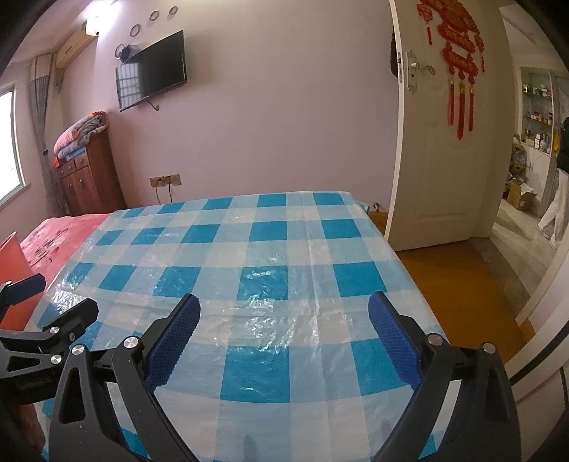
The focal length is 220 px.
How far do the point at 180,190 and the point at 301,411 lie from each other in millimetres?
1795

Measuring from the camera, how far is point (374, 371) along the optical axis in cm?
15.1

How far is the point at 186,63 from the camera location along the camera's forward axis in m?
1.031

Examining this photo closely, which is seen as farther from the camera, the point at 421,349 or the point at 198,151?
the point at 198,151

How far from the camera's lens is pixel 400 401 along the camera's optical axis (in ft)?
0.399

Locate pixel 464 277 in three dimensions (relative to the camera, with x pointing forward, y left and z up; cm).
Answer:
(94.5, -103.4, -24.3)

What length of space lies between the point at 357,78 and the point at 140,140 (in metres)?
1.685

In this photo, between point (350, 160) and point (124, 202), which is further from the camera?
point (124, 202)

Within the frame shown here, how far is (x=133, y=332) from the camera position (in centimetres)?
18.0

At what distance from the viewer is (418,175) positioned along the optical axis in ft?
2.977

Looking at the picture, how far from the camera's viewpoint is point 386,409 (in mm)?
118

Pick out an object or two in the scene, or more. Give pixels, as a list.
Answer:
- red knot ornament [458, 64]

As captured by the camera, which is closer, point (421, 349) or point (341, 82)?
point (421, 349)

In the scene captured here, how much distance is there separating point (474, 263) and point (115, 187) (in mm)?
3000

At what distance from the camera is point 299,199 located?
0.436 m

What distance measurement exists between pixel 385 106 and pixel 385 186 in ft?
1.764

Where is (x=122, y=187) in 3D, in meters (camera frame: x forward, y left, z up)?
(1.685, 1.621, 0.480)

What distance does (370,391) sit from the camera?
0.135 m
